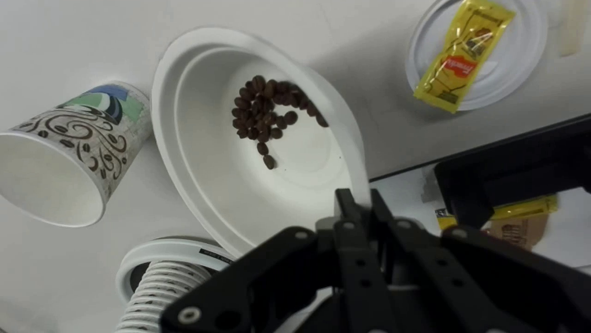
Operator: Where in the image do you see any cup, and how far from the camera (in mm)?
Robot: <88, 134>, 241mm
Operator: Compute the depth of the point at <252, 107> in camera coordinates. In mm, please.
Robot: Approx. 220mm
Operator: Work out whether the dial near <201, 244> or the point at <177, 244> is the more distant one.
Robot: Dial not visible
